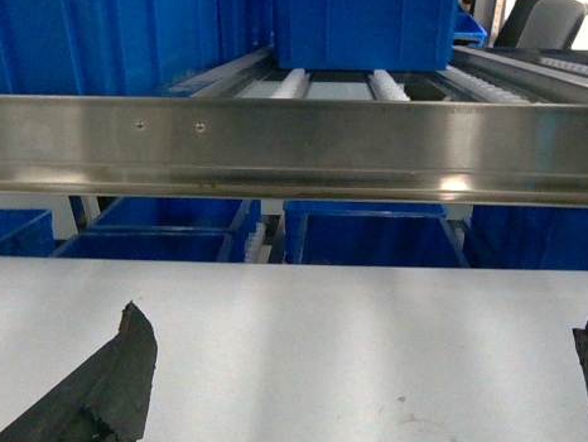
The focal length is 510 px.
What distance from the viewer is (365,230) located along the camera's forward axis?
1.25m

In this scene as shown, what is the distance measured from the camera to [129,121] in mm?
484

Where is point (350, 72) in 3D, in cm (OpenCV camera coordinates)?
(10.8, -28.5, 97.2)

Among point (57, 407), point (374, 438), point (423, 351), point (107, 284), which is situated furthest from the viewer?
point (107, 284)

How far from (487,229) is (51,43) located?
850 millimetres

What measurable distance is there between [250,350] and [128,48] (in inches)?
12.65

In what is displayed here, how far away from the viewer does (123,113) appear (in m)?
0.48

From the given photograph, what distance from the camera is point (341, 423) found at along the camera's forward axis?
383 millimetres

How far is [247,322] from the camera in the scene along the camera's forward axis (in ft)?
1.59

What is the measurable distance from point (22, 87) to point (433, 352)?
0.46 meters

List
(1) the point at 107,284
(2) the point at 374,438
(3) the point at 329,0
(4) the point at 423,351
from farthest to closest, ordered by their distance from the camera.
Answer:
(3) the point at 329,0 > (1) the point at 107,284 > (4) the point at 423,351 > (2) the point at 374,438

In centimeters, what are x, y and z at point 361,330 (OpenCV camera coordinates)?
(6.3, 10.2, 47.3)

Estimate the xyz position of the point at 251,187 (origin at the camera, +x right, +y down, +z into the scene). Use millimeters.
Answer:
(-42, -34, 517)

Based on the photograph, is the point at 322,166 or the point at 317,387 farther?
the point at 322,166

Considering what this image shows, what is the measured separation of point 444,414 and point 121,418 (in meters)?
0.35

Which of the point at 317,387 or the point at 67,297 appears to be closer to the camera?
the point at 317,387

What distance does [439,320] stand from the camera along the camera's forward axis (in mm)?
484

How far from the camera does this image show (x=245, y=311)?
1.645 feet

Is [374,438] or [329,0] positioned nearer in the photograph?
[374,438]

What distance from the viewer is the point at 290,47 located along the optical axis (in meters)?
0.94

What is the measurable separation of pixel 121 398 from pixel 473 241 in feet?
3.58

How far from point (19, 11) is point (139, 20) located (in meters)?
0.12

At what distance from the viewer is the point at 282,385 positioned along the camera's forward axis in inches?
16.46
